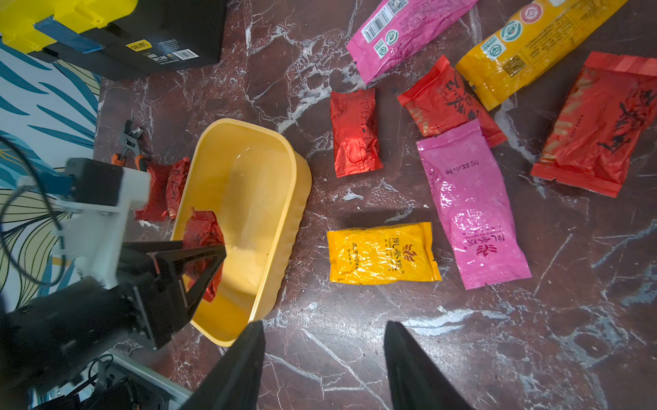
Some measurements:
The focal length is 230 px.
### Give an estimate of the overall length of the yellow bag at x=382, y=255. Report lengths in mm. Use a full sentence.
The span of the yellow bag at x=382, y=255 along its longest direction is 106mm.

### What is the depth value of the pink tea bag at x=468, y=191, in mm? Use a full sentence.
The estimated depth of the pink tea bag at x=468, y=191 from the camera is 203mm.

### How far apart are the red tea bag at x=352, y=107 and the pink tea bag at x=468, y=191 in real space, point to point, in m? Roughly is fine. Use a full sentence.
The distance from the red tea bag at x=352, y=107 to the pink tea bag at x=468, y=191 is 0.15m.

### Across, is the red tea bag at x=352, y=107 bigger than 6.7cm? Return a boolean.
False

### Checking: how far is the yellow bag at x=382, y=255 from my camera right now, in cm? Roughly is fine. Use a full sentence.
The yellow bag at x=382, y=255 lies at roughly 23cm from the camera.

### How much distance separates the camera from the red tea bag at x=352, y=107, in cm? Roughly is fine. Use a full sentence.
In this image, the depth of the red tea bag at x=352, y=107 is roughly 27cm.

